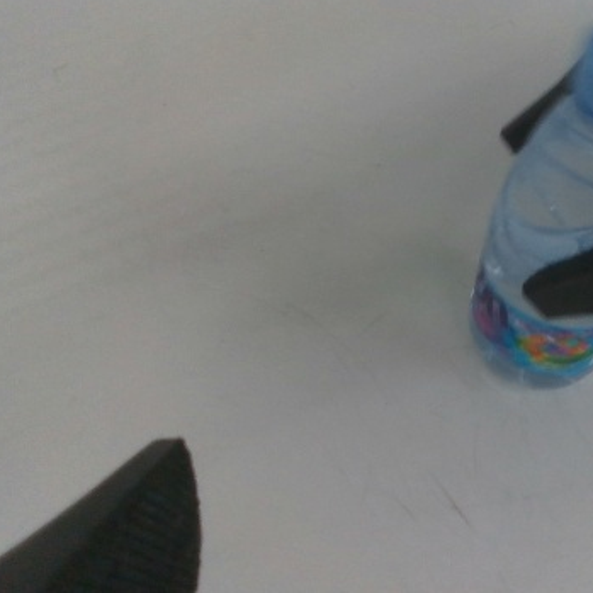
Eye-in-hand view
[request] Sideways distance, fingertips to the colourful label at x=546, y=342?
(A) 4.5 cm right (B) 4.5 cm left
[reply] (A)
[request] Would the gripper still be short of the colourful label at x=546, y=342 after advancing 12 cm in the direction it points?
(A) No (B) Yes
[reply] (B)
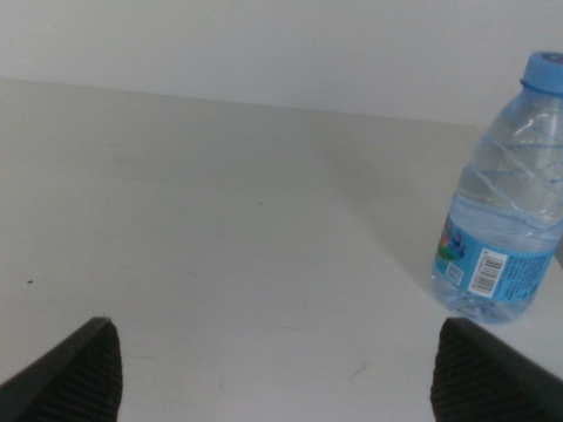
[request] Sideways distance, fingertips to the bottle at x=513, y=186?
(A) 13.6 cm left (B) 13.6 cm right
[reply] (B)
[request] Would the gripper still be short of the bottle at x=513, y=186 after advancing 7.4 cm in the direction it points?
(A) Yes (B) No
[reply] (A)
